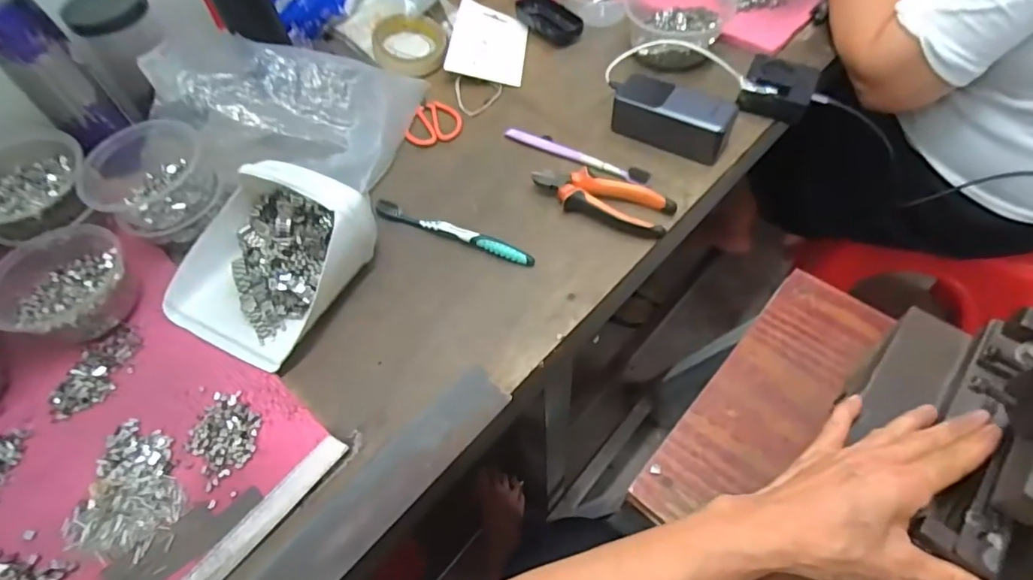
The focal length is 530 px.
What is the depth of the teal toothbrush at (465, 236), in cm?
54.3
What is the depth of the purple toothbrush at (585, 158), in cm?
60.3
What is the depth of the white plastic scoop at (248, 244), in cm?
49.4
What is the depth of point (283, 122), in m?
0.555
